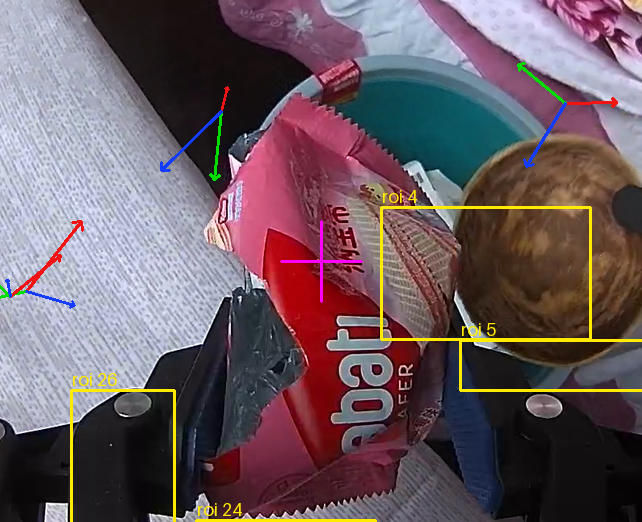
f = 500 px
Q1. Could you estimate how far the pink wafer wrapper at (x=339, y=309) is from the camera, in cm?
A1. 9.5 cm

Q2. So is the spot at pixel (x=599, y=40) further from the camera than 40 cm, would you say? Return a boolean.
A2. false

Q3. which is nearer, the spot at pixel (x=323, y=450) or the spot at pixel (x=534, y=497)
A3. the spot at pixel (x=534, y=497)

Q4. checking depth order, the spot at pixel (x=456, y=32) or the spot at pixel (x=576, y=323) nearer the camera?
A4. the spot at pixel (x=576, y=323)

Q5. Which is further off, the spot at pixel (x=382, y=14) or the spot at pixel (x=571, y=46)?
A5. the spot at pixel (x=382, y=14)

